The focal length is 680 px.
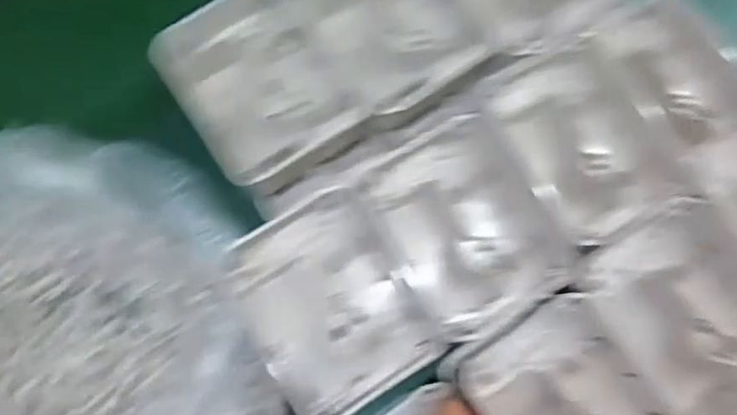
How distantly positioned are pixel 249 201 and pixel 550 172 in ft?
0.676

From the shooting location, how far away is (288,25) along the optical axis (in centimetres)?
47.0

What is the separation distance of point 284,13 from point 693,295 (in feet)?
1.115

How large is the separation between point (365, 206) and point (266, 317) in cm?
9.8

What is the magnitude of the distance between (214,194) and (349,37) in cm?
14.5

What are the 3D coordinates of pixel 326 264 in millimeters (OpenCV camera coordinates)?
(-28, 39, 453)

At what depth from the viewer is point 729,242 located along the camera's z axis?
45.5 cm

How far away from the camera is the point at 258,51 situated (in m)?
0.464

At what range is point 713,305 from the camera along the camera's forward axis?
0.457m

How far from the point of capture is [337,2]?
0.474 meters

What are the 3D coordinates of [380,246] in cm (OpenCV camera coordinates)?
(0.8, 2.6, 44.9)

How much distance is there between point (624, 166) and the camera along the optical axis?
0.474 metres

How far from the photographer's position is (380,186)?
1.458 ft

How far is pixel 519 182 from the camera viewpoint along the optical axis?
17.57 inches

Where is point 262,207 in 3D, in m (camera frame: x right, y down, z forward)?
(-0.074, 0.000, 0.471)

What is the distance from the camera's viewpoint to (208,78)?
17.80 inches

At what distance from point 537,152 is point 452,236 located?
0.260 ft

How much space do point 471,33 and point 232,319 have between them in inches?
10.03
